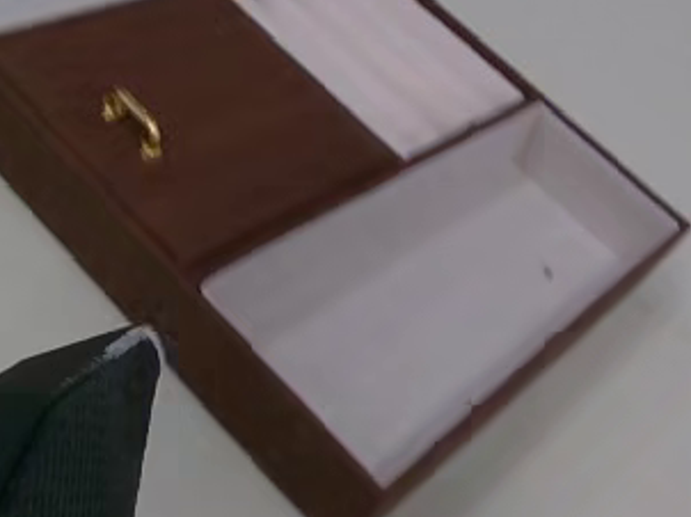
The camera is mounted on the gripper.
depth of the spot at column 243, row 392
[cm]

19.1 cm

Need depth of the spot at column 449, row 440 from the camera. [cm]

18.7 cm

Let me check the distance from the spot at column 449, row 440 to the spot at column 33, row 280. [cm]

10.2 cm

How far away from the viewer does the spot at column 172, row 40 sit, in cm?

24.0 cm

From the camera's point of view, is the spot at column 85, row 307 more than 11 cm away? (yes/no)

yes

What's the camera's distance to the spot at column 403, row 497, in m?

0.192 m

